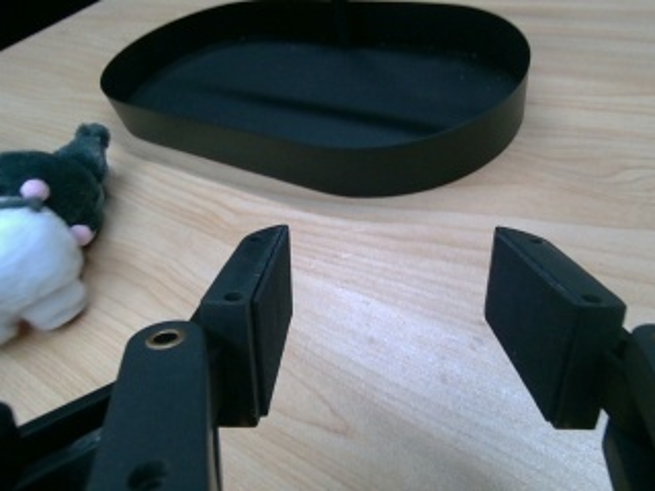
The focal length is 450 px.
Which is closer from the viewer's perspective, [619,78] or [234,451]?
[234,451]

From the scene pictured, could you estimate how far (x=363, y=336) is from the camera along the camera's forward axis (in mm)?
165

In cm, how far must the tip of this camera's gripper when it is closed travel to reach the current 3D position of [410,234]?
8.6

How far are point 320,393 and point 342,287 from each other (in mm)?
45

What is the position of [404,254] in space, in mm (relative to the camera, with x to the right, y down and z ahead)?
(33, 4, 187)

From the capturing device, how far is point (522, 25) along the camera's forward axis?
1.011 feet

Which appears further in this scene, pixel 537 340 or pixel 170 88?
pixel 170 88

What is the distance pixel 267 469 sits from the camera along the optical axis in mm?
140

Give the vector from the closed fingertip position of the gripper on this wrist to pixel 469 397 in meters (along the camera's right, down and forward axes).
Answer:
(0.030, 0.043, 0.029)

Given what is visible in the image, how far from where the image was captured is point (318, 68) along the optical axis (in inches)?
12.57

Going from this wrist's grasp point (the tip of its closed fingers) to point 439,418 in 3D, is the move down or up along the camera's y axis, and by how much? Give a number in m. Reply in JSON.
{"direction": "down", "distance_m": 0.048}

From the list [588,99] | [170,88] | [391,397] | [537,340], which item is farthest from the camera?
[170,88]

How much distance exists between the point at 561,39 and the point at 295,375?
274mm

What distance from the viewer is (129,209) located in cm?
25.3

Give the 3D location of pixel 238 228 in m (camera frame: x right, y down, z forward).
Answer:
(-0.043, -0.009, 0.222)

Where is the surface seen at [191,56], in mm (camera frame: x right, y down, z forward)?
(-114, -160, 381)

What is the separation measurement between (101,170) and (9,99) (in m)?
0.244

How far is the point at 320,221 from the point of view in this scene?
0.212 m

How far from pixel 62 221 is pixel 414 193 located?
16.1 cm

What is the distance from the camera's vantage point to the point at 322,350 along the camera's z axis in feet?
0.541

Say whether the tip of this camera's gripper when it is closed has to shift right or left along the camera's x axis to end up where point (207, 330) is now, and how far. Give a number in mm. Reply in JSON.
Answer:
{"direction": "left", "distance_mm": 34}

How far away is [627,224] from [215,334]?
0.567 ft

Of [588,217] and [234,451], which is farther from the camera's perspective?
[588,217]

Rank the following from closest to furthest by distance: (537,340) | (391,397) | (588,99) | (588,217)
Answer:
(537,340), (391,397), (588,217), (588,99)

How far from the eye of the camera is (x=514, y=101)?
8.01 inches

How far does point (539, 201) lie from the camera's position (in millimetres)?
191

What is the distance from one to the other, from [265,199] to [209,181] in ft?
0.141
